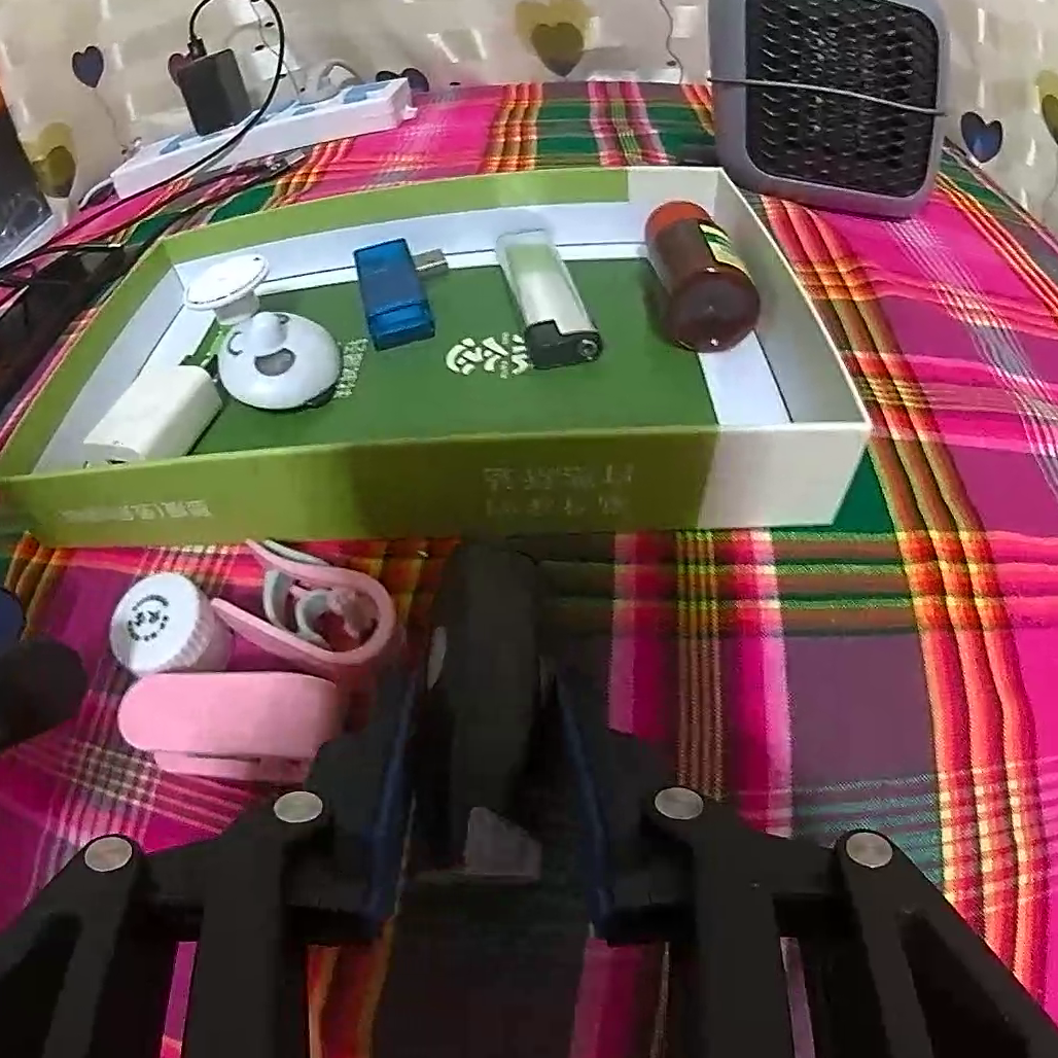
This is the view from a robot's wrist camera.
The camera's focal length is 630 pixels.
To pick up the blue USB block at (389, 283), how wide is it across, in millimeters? About 21 millimeters across.
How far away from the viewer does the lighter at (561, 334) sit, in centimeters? The lighter at (561, 334) sits about 18.4 centimeters away.
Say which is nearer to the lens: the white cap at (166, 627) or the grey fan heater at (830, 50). The nearer one is the white cap.
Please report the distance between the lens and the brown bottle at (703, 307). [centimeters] It's 17.0 centimeters away.
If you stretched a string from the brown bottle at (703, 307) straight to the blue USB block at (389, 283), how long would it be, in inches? My estimate is 4.1 inches.
